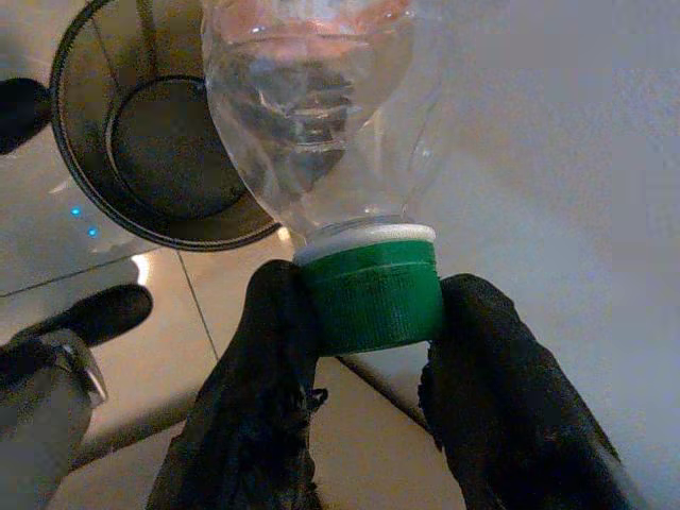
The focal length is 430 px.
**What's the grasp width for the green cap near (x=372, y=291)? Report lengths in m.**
0.025 meters

